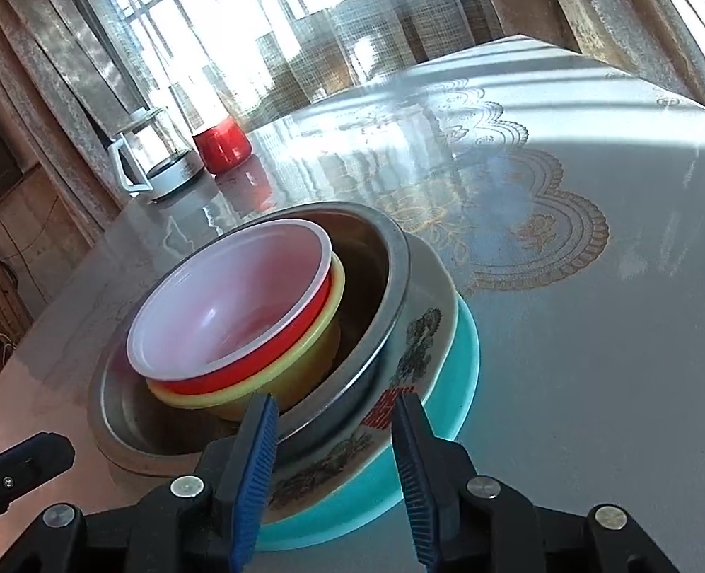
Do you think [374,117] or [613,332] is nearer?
[613,332]

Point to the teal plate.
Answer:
(450, 380)

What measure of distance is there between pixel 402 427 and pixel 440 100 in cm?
56.5

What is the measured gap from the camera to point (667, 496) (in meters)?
0.120

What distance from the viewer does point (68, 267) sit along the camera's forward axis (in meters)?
1.540

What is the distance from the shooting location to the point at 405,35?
40.14 inches

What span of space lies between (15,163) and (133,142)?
102.8 centimetres

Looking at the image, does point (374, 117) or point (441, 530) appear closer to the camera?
point (441, 530)

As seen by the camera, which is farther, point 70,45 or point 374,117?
point 70,45

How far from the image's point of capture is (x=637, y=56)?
671mm

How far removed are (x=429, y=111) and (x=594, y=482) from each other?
20.12 inches

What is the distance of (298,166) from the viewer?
1.896 ft

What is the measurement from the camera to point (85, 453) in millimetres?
276

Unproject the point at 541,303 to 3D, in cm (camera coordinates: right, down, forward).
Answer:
(10.4, 0.9, 22.4)

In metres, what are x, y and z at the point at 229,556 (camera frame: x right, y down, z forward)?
(-0.021, 0.047, 0.063)

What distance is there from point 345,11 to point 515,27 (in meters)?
0.436

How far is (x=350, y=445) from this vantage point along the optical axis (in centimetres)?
14.9

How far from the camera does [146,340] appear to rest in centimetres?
19.8
